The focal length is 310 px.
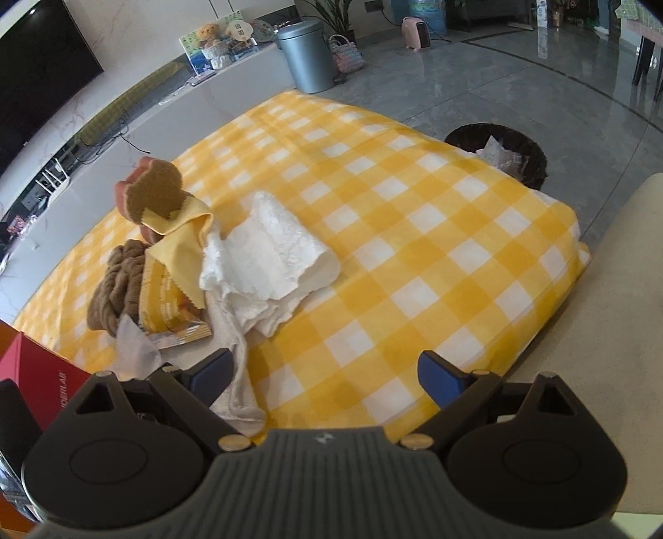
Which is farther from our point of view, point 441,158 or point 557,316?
point 441,158

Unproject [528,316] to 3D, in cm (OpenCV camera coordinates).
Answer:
(14.7, 2.7, 19.2)

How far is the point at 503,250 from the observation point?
218mm

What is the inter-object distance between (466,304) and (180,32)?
181.2 centimetres

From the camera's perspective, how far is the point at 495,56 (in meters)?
1.238

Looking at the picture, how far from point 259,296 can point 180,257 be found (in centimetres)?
8.0

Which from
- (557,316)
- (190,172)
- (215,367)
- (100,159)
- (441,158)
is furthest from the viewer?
(100,159)

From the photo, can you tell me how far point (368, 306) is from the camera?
0.746 ft

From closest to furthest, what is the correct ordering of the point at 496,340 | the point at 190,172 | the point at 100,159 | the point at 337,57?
the point at 496,340, the point at 190,172, the point at 100,159, the point at 337,57

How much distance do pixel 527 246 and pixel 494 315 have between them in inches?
2.79

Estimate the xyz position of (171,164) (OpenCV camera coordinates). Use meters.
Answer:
(-0.156, -0.115, 0.267)

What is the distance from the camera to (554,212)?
22.1 centimetres

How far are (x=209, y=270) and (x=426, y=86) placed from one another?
136.5cm

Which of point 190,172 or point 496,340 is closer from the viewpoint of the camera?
point 496,340

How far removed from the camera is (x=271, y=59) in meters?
1.283

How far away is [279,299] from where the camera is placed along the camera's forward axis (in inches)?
9.30

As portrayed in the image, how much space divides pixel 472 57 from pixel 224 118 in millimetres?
1405

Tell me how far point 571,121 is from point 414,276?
1239 millimetres

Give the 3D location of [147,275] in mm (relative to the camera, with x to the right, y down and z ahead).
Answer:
(-166, -4, 252)

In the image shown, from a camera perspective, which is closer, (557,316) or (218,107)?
(557,316)

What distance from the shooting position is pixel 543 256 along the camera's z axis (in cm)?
20.5

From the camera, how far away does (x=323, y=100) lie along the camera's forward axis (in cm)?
43.6

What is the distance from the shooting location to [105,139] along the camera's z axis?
1.251 meters
